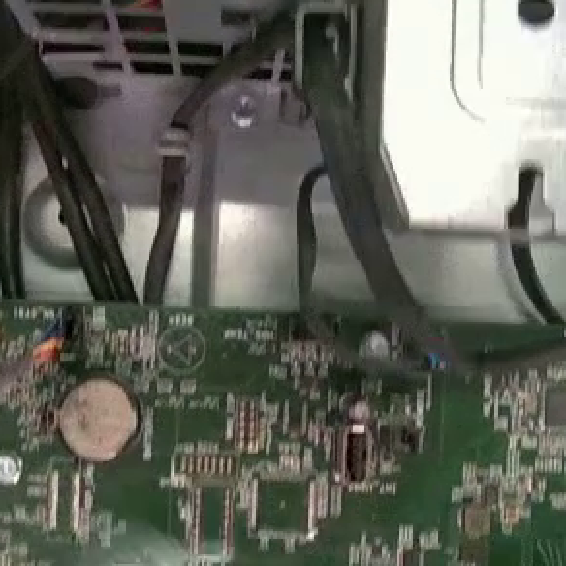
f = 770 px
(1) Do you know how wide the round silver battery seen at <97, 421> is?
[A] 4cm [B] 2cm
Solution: B
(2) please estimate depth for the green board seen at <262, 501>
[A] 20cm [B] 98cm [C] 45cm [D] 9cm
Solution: A
